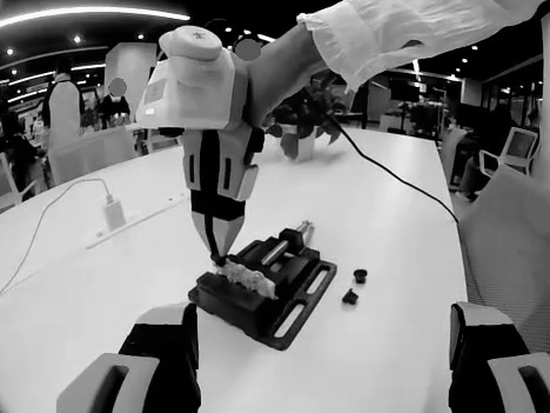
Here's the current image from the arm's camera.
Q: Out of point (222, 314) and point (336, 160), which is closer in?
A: Point (222, 314).
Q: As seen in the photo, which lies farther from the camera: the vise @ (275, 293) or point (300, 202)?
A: Point (300, 202).
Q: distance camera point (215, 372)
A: Around 190 millimetres.
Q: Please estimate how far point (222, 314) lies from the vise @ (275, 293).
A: Around 62 millimetres.
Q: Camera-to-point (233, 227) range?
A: Around 227 millimetres.
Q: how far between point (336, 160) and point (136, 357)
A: Around 884 millimetres.
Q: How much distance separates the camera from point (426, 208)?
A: Around 497 millimetres.
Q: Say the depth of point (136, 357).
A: Around 66 millimetres.
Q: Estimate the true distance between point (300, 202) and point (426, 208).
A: Around 294 millimetres.
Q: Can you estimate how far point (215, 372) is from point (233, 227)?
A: Around 140 millimetres.
